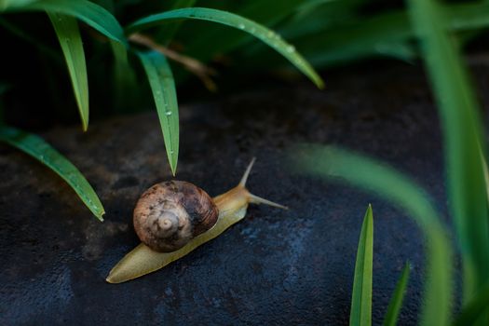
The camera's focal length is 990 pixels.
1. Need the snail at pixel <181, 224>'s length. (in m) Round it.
Estimated 0.07 m.
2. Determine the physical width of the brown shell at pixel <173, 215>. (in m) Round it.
Probably around 0.03 m.
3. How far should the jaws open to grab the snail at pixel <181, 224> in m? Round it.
Around 0.03 m across.
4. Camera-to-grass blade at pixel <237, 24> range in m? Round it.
0.37 m.
